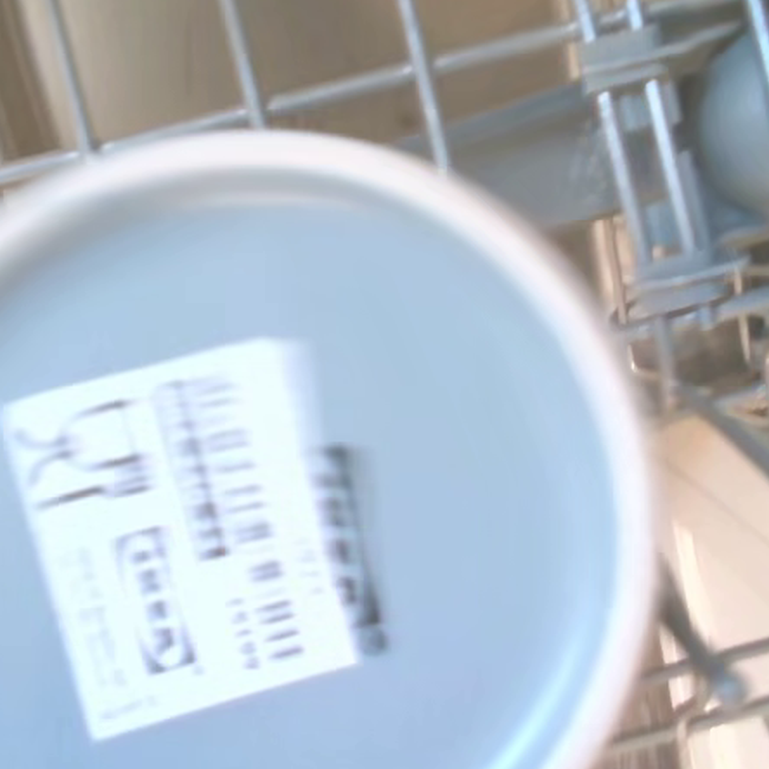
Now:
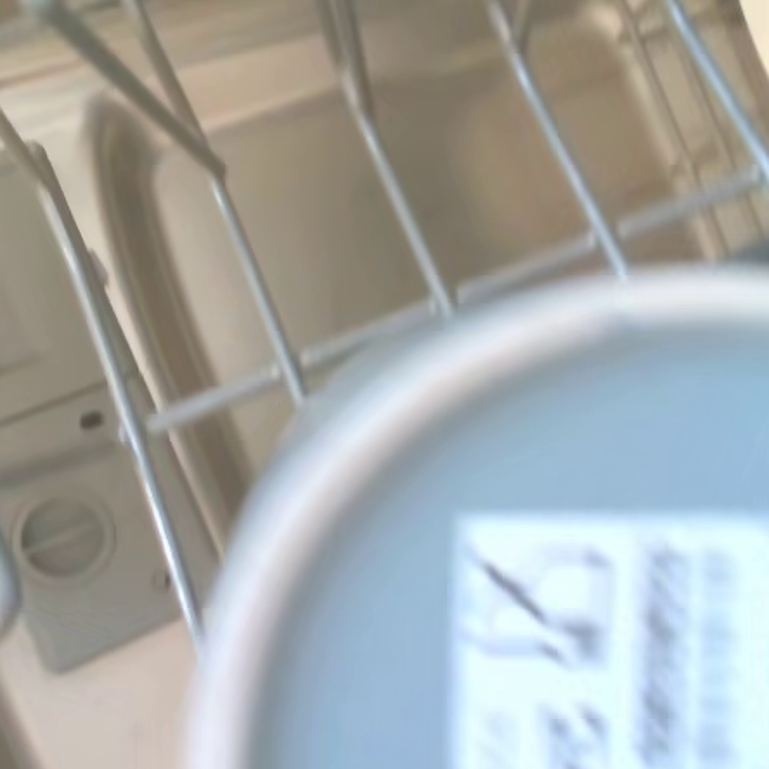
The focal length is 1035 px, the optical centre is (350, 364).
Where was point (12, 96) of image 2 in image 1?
out of view
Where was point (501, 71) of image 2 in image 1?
out of view
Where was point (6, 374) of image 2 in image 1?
out of view
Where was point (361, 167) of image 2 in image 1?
out of view
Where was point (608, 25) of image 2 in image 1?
out of view
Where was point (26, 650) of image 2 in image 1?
out of view
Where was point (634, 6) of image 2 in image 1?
out of view
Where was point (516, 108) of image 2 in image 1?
out of view
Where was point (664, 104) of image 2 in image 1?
out of view
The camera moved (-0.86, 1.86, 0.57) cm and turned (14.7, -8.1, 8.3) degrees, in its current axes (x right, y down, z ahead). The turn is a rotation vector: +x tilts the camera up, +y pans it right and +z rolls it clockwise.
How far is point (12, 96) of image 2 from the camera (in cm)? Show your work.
In image 1: out of view, so can't triangulate
Depth by eye ~ 42.1 cm
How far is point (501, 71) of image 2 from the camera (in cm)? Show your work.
In image 1: out of view, so can't triangulate
Depth by eye ~ 48.9 cm
